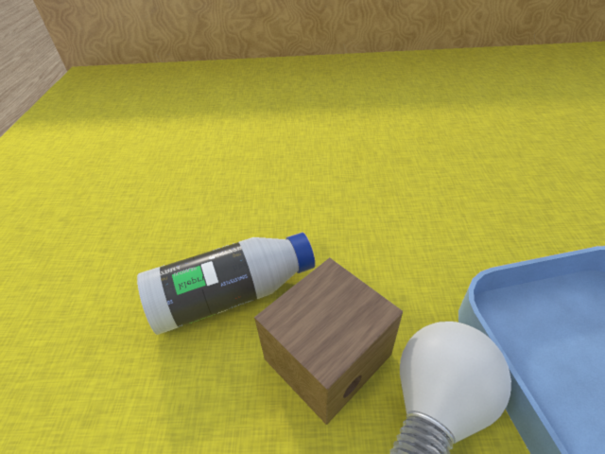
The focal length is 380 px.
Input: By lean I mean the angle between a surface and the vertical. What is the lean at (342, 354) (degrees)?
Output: 90 degrees
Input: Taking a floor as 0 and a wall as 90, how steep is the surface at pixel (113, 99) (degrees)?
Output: 0 degrees
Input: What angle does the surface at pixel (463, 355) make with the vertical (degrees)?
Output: 84 degrees
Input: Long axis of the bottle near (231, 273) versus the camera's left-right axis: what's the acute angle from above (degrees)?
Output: 22 degrees
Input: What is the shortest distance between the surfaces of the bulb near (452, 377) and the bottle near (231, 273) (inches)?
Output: 3.5 inches
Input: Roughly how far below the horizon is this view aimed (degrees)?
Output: 45 degrees
